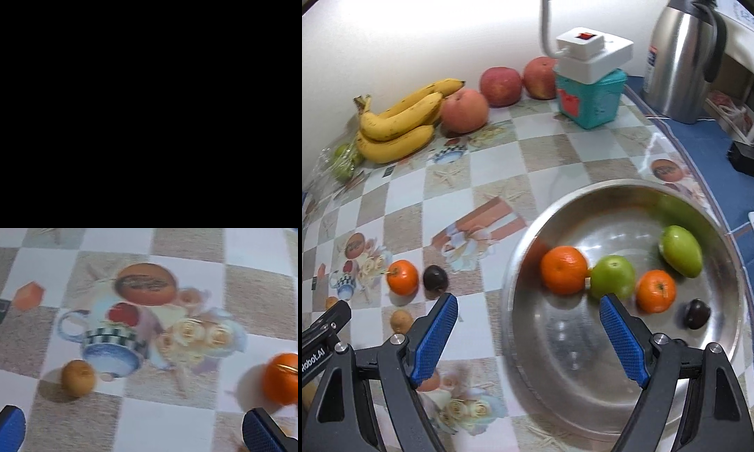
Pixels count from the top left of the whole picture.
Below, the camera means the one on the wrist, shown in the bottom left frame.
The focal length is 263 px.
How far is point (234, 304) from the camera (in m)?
0.196
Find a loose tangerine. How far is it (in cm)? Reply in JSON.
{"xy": [287, 378], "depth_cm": 14.3}
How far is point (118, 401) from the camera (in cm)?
17.8
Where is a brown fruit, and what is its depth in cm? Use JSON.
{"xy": [78, 378], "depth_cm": 16.5}
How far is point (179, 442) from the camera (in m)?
0.162
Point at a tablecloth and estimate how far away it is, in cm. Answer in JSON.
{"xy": [190, 235], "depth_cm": 22.4}
